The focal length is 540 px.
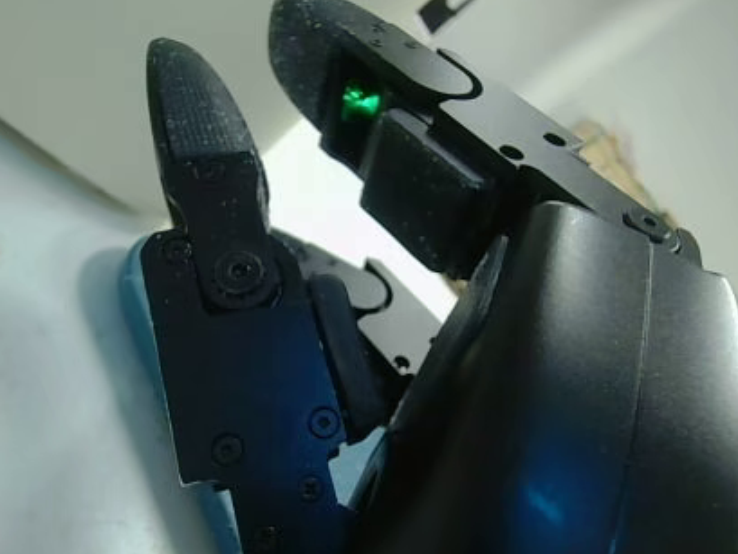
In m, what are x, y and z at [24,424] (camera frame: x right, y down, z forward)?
(-0.103, 0.044, 0.158)

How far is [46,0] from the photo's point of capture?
20.9cm

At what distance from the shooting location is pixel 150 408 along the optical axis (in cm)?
20.1

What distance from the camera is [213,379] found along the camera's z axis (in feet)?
0.242

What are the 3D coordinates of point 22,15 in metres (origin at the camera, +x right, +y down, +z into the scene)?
(-0.129, -0.097, 0.210)

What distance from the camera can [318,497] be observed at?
0.231 feet

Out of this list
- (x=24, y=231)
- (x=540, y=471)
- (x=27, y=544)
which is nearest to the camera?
(x=540, y=471)

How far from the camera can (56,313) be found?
0.194 m

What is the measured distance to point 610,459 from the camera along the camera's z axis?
5.4cm

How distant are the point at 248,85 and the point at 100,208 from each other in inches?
3.49

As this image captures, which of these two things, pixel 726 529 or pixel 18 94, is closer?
pixel 726 529

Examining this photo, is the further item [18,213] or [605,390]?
[18,213]

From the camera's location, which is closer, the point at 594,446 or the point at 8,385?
the point at 594,446

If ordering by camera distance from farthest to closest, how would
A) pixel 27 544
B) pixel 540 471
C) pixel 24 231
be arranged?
pixel 24 231
pixel 27 544
pixel 540 471

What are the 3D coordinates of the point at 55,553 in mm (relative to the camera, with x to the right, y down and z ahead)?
(-87, 76, 142)

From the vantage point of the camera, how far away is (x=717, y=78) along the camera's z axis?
302.6 centimetres

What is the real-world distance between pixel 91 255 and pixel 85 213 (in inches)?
0.96

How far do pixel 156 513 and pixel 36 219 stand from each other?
0.125 meters

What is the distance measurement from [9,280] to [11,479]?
74 millimetres

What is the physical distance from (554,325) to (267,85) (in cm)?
20.8

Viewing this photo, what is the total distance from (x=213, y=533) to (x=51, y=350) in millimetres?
85

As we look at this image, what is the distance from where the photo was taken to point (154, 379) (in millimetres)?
209

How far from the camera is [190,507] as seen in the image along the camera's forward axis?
18.8cm
